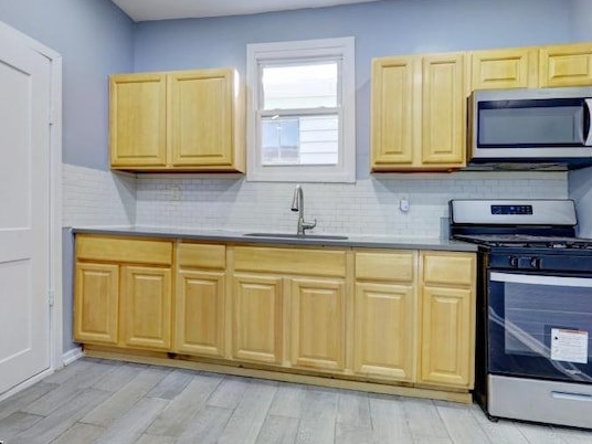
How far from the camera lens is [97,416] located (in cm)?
182

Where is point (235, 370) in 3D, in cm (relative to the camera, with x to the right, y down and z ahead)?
(-40, 98, 233)

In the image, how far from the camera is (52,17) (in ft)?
7.46

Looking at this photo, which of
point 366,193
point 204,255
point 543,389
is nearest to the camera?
point 543,389

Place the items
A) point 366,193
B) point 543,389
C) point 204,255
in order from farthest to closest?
1. point 366,193
2. point 204,255
3. point 543,389

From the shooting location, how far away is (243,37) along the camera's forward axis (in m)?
2.92

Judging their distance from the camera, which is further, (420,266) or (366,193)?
(366,193)

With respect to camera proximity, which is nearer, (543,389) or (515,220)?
(543,389)

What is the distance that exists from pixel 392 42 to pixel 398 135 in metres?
0.86

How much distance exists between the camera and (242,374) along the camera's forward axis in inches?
90.9

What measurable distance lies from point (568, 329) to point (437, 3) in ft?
7.72

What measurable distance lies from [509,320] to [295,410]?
123 cm

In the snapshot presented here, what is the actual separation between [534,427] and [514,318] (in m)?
0.55

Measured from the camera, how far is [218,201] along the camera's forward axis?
9.84 feet

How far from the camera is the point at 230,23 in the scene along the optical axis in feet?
9.66

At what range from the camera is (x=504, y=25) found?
255cm

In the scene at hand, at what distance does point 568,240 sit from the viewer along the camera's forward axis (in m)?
2.10

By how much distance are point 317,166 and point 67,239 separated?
1.88m

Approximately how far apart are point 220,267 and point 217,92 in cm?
133

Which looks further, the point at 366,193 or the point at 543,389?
the point at 366,193

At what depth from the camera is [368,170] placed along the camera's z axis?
2.74 metres

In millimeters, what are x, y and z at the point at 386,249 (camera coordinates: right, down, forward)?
(525, 158, 2059)

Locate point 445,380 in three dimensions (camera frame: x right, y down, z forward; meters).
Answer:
(0.84, 0.89, 1.99)
